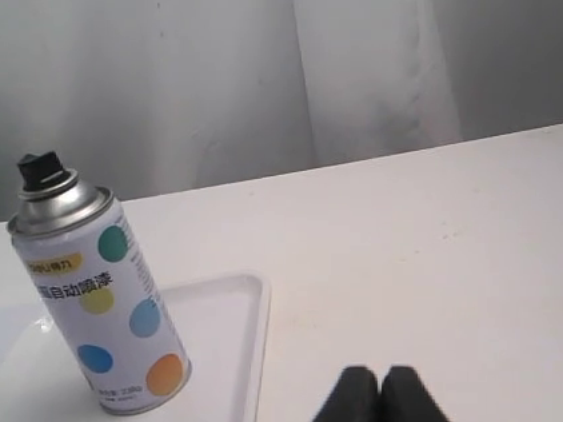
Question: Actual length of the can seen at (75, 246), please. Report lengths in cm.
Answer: About 16.7 cm, I think.

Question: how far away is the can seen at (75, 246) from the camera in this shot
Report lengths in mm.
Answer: About 356 mm from the camera.

